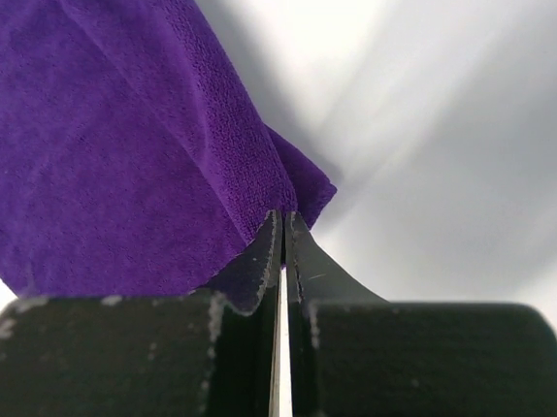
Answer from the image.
The spot at (48, 139) is how far from the camera, in centimeters? Tell me briefly. I'd estimate 24.4 cm.
please estimate depth for the spot at (419, 31)
(in centimeters) Tell me briefly. Roughly 15.9 cm from the viewpoint.
Work out how much farther the spot at (128, 83) lies from the camera than the spot at (378, 255) does. (in centimeters) Tell me briefly. The gap is 3.7 cm.
what is distance of the spot at (476, 122) to the camera
(in centimeters) Tell me briefly. I'd estimate 15.4 cm.
Guess how far the spot at (34, 378) is from the lens. (in centimeters) Tell me briefly. Roughly 3.1 cm from the viewpoint.
How much distance separates the camera from the spot at (342, 46), in centimeters? Tell me briefly. About 17.2 cm from the camera.
